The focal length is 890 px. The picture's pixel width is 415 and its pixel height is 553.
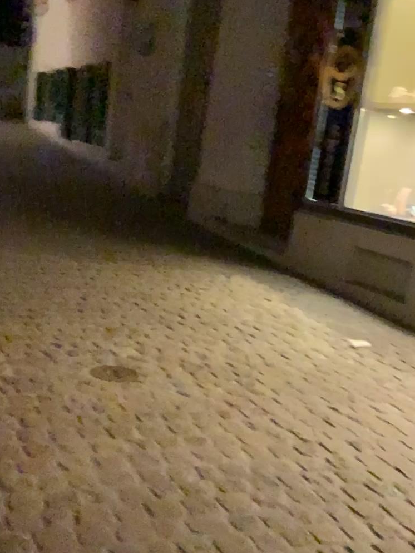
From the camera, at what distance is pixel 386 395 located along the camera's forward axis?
365cm

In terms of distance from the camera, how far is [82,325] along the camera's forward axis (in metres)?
4.10

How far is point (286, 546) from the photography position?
93.1 inches

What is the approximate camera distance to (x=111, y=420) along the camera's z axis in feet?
10.0

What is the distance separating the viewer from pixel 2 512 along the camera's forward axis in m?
2.35

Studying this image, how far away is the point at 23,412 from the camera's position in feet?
9.91

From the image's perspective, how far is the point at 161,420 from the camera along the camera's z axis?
10.2ft

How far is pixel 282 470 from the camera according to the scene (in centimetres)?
283

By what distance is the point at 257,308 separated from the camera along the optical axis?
478cm
